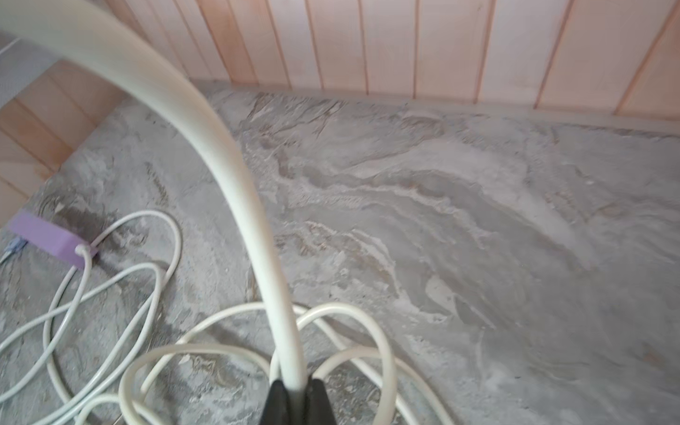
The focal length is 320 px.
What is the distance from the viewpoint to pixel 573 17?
0.341 metres

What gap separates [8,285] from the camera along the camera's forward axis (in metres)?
0.405

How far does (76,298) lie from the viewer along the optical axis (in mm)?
323

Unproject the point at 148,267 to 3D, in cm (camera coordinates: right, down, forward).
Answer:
(-23.9, 6.4, 36.3)

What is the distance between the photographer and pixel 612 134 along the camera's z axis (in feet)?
1.149

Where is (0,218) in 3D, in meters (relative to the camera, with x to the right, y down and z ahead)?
(-0.668, 0.011, 0.539)

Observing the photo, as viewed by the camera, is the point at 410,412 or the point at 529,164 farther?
the point at 529,164

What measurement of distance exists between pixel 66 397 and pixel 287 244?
0.904 feet

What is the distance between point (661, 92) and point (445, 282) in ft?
0.934

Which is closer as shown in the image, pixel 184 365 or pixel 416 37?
pixel 184 365

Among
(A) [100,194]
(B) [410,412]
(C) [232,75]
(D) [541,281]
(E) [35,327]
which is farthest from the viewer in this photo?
(C) [232,75]

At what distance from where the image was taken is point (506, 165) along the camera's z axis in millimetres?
355

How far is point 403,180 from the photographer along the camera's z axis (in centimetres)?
37.0

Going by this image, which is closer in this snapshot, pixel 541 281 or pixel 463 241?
pixel 541 281

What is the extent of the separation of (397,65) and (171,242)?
0.377m

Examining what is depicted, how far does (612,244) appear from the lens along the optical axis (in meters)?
0.294

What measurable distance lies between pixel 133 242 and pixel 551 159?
50.5cm

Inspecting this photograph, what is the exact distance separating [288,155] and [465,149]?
0.219 m

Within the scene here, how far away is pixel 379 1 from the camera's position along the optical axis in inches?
15.67

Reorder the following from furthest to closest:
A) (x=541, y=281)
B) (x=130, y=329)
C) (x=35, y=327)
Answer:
(x=35, y=327), (x=130, y=329), (x=541, y=281)

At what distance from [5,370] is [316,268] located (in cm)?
39.9

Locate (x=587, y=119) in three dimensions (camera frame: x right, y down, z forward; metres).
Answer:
(0.257, -0.091, 0.372)

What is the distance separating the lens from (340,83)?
50.6 cm
